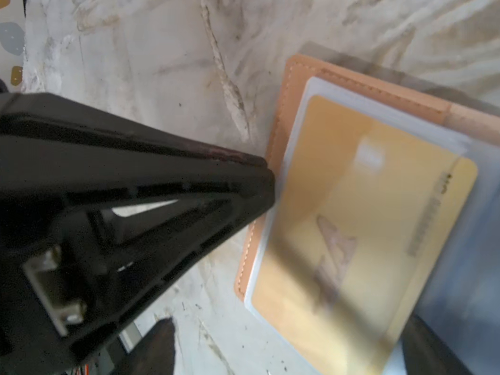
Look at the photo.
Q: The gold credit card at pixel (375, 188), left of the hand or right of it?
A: Right
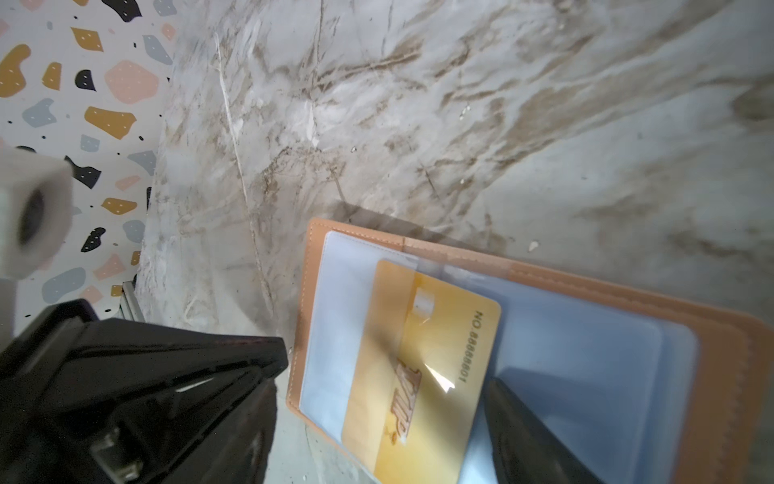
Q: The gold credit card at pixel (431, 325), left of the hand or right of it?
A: Right
